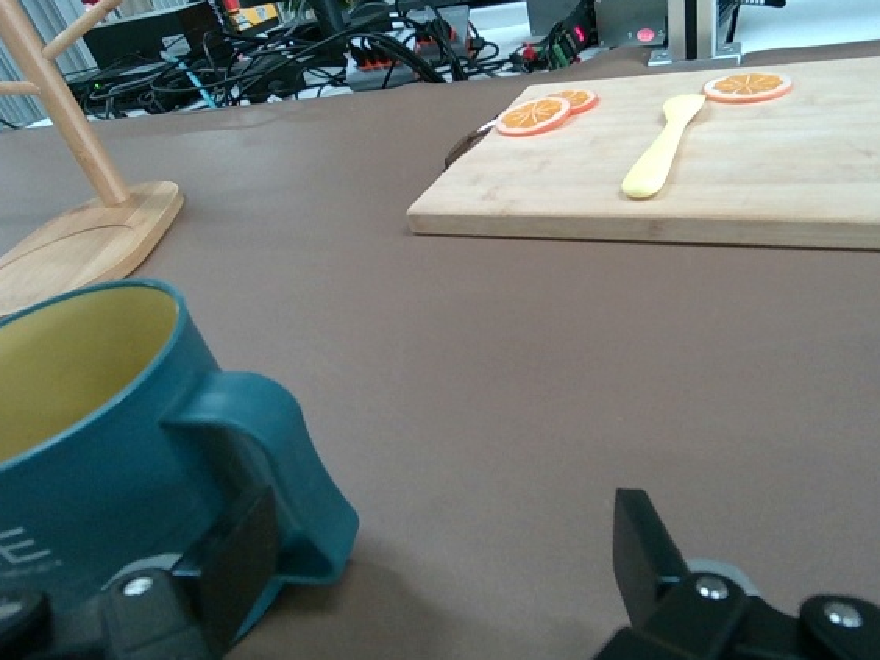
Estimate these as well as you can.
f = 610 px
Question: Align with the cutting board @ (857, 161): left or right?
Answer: Right

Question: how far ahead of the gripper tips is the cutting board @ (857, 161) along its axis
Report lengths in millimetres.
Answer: 166 mm

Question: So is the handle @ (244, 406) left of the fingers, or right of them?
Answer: Left

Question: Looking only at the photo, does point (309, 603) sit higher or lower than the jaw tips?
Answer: Lower

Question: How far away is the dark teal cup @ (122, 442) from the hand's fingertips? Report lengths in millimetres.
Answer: 82 mm

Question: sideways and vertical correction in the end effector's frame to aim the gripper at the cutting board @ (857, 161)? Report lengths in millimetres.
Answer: Right 209 mm; up 120 mm

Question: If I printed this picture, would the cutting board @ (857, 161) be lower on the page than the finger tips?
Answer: No

